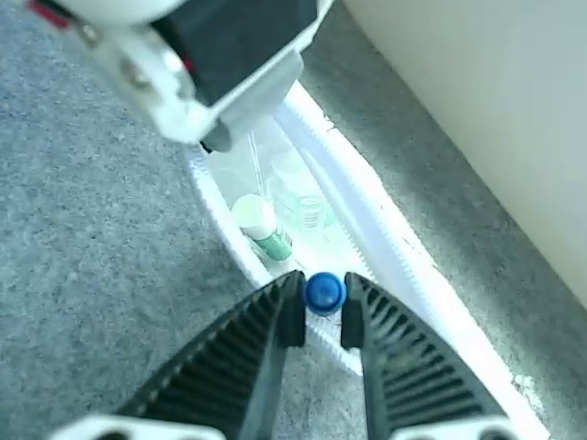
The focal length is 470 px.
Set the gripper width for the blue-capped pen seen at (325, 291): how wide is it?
11 millimetres
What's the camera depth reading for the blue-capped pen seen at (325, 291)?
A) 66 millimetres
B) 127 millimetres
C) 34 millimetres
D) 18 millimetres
B) 127 millimetres
